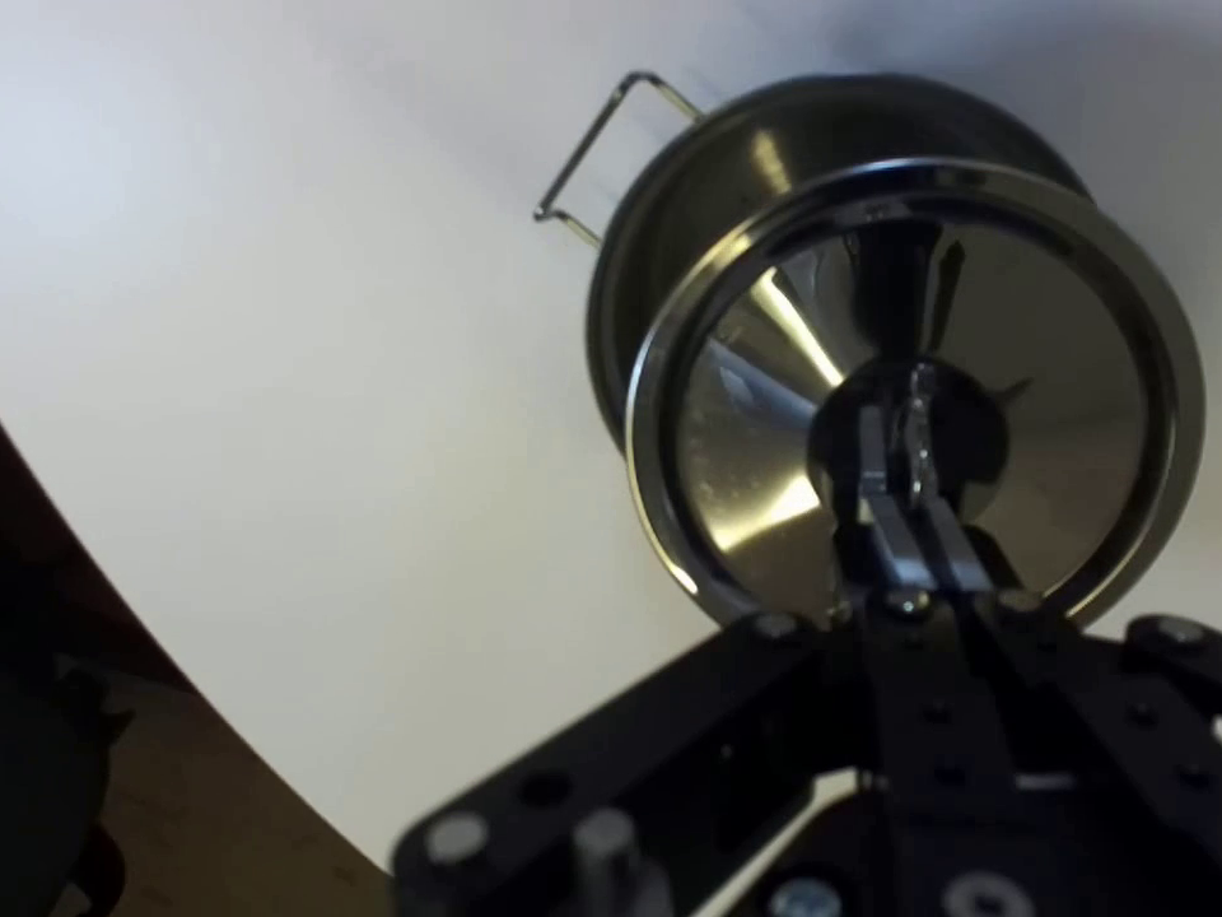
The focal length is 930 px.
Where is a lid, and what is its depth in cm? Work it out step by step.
Position in the image: (931, 263)
Endpoints: (630, 388), (1202, 392)
Span in the image = √((1202 − 630)² + (392 − 388)²) = 572 px
True span ≈ 10.6 cm
Distance from the camera = focal length × true span ÷ span in the image = 930 × 10.6 ÷ 572 = 17.2 cm
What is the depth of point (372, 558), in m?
0.265
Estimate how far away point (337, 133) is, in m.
0.208
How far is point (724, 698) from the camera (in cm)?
10.6
